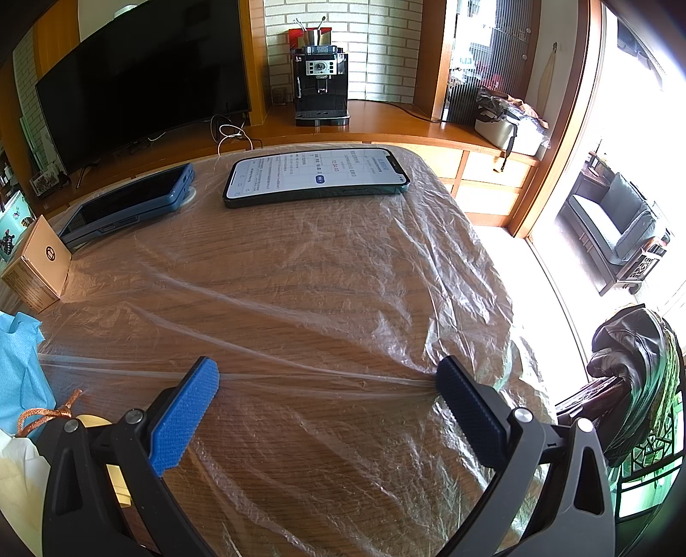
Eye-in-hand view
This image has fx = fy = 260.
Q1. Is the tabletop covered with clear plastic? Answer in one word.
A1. Yes

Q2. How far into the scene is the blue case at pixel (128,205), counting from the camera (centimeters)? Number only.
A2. 16.5

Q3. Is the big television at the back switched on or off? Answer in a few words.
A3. switched off

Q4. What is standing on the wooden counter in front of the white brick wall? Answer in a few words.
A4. a black coffee machine

